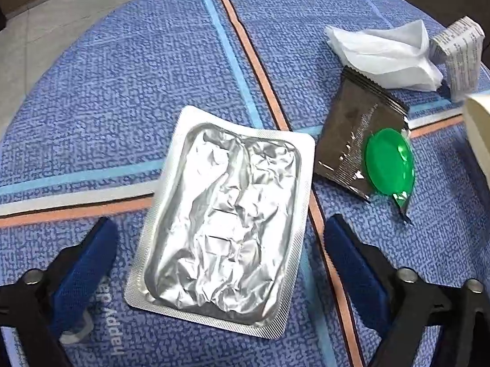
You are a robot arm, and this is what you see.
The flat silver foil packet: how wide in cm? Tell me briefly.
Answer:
That'd be about 6.7 centimeters.
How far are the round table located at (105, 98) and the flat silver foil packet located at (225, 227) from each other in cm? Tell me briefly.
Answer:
About 9.9 centimeters.
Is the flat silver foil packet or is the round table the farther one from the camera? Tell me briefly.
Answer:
The round table is deeper.
